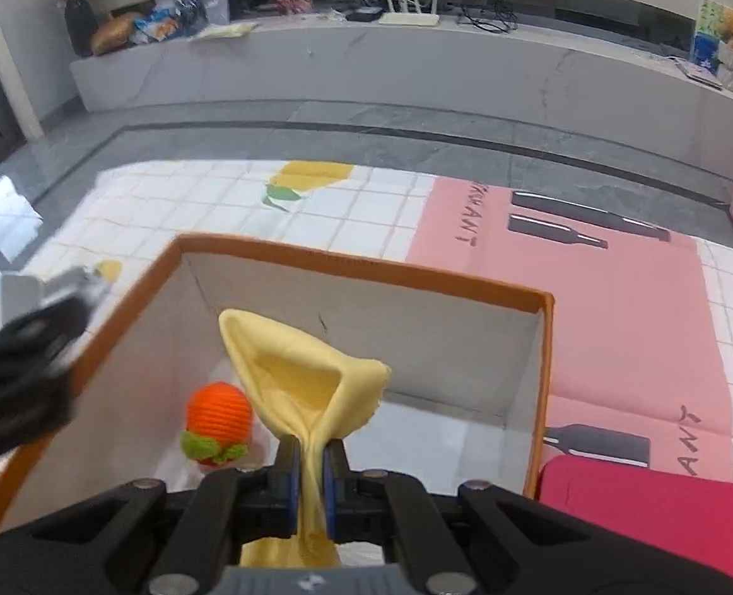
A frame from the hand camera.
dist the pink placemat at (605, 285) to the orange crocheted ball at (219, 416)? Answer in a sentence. It comes to 0.322 metres.
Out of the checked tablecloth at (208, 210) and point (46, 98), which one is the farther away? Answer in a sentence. Point (46, 98) is deeper.
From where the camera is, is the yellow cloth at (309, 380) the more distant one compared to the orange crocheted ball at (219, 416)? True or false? false
